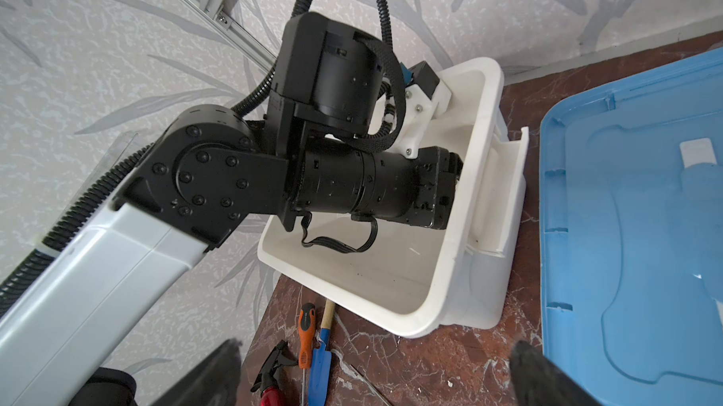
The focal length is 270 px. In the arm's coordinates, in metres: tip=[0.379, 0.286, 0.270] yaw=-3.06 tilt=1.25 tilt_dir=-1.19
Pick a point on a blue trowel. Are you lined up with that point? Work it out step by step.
Blue trowel: at (320, 370)
Going straight down, the gripper lands at: (556, 394)
Offset right in the image ≈ -0.334 m
Offset up in the image ≈ 0.048 m
Image right, in the arm's axes = (cos(yaw), sin(yaw)) = (cos(-3.06), sin(-3.06)) = (-0.997, -0.082)
Image up, in the arm's axes = (-sin(yaw), cos(yaw)) = (0.082, -0.997)
Move = offset right × image right + offset up × image up = -0.334 × (-0.997, -0.082) + 0.048 × (0.082, -0.997) = (0.337, -0.020) m
Target = tip + move = (0.379, 0.286) + (0.337, -0.020) = (0.716, 0.266) m
Length of the move = √(0.337² + (-0.020)²) = 0.338 m
Lined up (within 0.02 m)? 0.338 ≥ 0.02, so no
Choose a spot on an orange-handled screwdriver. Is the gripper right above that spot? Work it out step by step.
Orange-handled screwdriver: at (304, 334)
Going straight down, the gripper lands at: (556, 394)
Offset right in the image ≈ -0.364 m
Offset up in the image ≈ 0.101 m
Image right, in the arm's axes = (cos(yaw), sin(yaw)) = (cos(-3.06), sin(-3.06)) = (-0.997, -0.082)
Image up, in the arm's axes = (-sin(yaw), cos(yaw)) = (0.082, -0.997)
Move = offset right × image right + offset up × image up = -0.364 × (-0.997, -0.082) + 0.101 × (0.082, -0.997) = (0.371, -0.071) m
Target = tip + move = (0.379, 0.286) + (0.371, -0.071) = (0.750, 0.215) m
Length of the move = √(0.371² + (-0.071)²) = 0.378 m
Lined up (within 0.02 m)? 0.378 ≥ 0.02, so no
